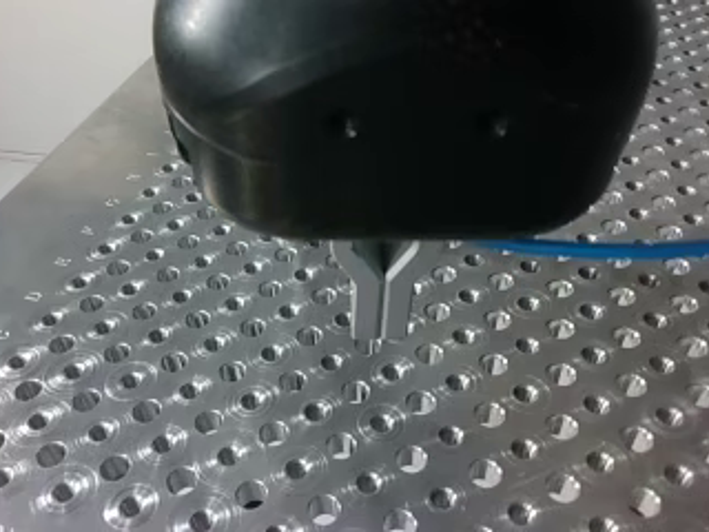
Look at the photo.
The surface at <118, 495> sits 179 mm from the camera.
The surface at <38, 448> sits 191 mm from the camera.
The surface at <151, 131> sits 333 mm from the camera.
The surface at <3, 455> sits 189 mm from the camera.
